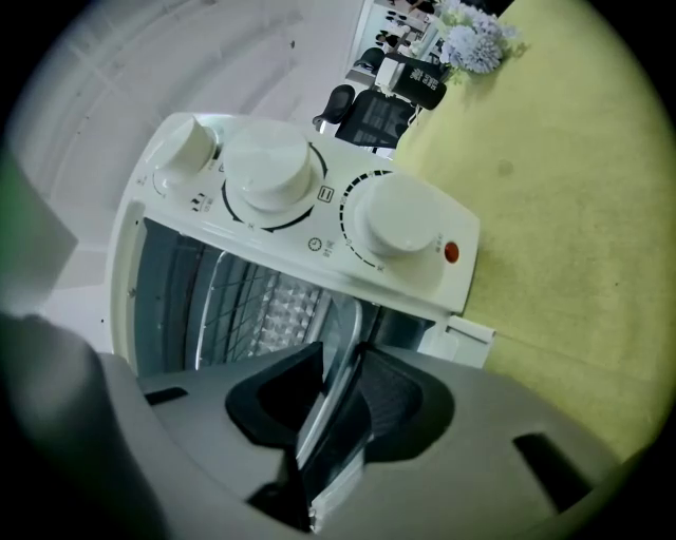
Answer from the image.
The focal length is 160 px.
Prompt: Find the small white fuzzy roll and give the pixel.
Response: I don't see a small white fuzzy roll.

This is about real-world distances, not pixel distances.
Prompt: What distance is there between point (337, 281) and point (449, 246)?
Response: I'd say 70 millimetres.

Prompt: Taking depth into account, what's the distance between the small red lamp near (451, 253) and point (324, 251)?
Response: Roughly 75 millimetres in a straight line.

